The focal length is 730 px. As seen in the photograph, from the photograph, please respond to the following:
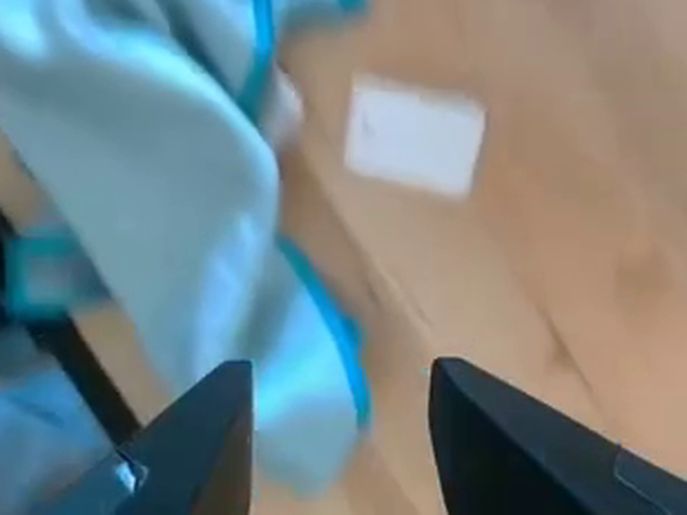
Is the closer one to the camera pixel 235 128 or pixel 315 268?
pixel 235 128

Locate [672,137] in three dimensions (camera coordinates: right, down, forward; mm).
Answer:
(111, -41, 255)

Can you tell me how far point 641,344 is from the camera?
27.3 cm

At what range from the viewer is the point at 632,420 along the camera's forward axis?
0.920 ft

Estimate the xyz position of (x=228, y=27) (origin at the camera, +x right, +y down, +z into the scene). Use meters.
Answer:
(-0.042, -0.082, 0.260)

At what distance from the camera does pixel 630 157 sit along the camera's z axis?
0.26 metres

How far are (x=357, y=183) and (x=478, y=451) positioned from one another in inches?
8.05

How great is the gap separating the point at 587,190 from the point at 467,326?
2.67 inches

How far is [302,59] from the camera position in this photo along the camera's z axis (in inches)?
11.09

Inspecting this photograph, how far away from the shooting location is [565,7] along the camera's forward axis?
0.26m

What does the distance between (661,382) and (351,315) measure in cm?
11.9

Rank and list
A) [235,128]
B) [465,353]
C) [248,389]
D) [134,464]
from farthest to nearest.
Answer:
[465,353]
[235,128]
[248,389]
[134,464]

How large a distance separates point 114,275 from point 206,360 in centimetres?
5.9

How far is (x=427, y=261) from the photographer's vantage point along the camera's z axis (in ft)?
0.94

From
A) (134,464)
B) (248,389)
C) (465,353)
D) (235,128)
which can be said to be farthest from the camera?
(465,353)

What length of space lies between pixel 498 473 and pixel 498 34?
20.9 centimetres

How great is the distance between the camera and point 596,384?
281mm

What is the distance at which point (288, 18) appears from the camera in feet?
0.89

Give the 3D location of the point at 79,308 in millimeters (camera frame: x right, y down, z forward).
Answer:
(-125, 24, 335)

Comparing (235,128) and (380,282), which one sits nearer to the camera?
(235,128)

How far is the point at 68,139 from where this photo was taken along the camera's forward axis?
26.6 centimetres

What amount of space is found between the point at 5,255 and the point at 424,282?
184 millimetres

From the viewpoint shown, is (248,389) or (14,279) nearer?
(248,389)
